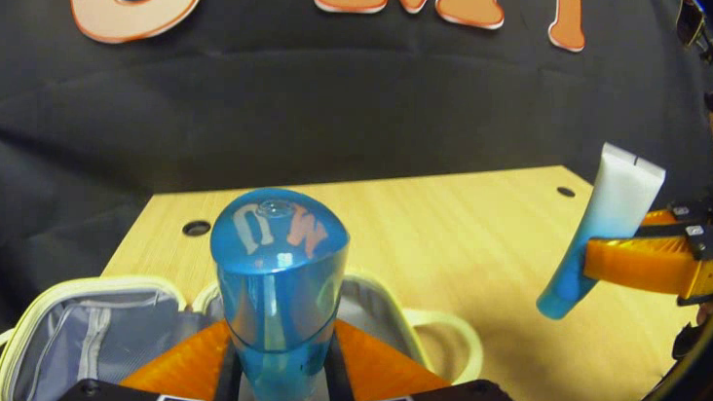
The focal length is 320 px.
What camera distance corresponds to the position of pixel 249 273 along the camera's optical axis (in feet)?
0.25

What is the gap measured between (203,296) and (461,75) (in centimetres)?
62.9

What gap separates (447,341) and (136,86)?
0.69 meters

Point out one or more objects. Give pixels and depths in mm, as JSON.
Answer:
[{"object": "blue bottle", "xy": [280, 284], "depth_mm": 80}, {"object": "open case", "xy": [91, 325], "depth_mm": 256}]

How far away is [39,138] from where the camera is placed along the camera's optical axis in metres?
0.39

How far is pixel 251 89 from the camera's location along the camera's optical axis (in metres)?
0.51

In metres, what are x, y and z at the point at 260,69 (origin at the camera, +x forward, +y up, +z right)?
(0.489, 0.265, -0.161)

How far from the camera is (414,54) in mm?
526

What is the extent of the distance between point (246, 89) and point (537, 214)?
2.241ft

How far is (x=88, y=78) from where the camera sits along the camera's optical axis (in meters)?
0.38

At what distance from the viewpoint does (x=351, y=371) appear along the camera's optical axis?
3.89 inches

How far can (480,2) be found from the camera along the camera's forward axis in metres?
0.46

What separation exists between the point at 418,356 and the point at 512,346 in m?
0.20

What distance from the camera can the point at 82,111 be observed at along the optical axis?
414mm

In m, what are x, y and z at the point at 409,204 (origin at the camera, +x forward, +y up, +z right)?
(0.654, -0.011, 0.113)

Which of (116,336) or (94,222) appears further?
(94,222)

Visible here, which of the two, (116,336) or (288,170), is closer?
(116,336)

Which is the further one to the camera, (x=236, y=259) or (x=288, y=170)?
(x=288, y=170)
